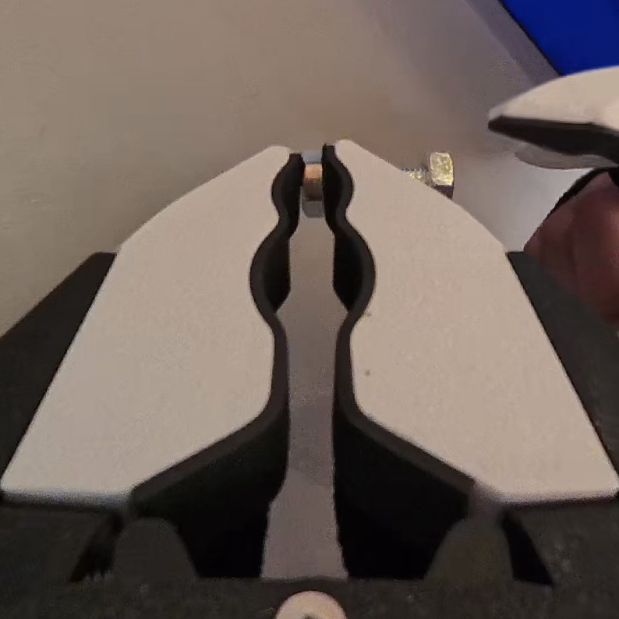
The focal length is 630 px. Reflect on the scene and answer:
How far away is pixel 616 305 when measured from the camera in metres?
0.199

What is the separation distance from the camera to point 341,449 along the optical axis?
78 millimetres

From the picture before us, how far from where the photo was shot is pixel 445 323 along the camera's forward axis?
84 millimetres

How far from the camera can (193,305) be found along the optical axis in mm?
87

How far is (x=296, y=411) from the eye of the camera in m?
0.222
